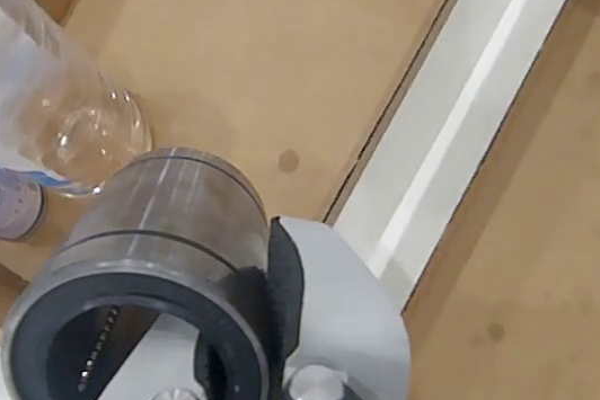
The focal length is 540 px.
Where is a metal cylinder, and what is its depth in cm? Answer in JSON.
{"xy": [160, 240], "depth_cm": 10.4}
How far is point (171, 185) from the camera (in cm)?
12.5
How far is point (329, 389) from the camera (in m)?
0.085
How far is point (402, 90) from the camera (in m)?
0.252
